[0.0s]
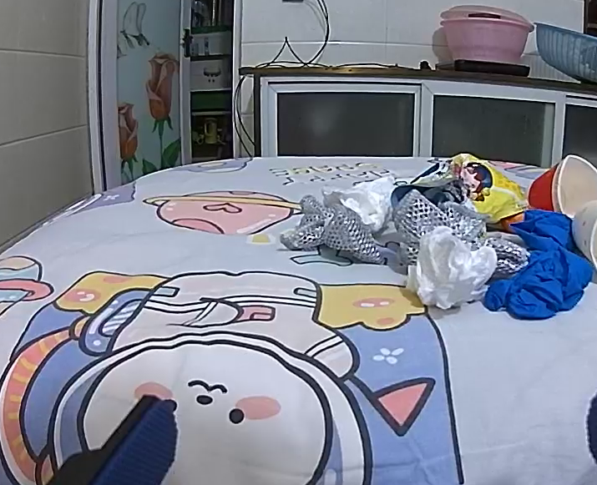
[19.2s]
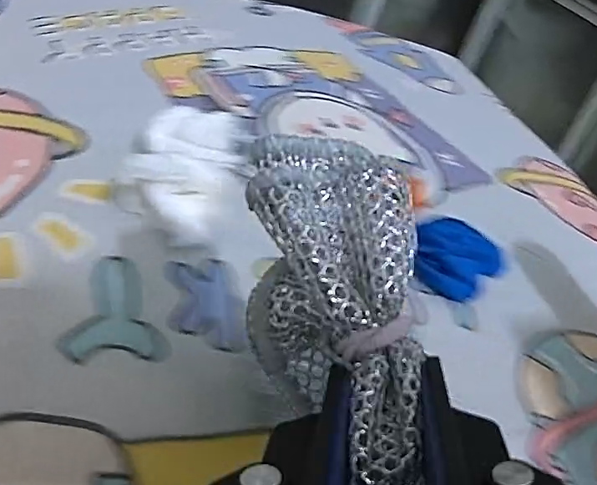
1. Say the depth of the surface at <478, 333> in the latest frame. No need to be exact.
12 inches
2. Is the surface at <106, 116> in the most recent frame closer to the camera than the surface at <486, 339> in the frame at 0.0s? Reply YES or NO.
NO
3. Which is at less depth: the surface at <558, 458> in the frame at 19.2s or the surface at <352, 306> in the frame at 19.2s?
The surface at <352, 306> in the frame at 19.2s
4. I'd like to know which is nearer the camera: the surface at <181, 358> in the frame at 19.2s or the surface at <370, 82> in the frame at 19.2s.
The surface at <181, 358> in the frame at 19.2s
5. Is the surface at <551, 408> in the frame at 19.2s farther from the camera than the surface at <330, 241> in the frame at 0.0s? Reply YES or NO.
NO
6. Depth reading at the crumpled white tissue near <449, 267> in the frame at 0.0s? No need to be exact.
12 inches
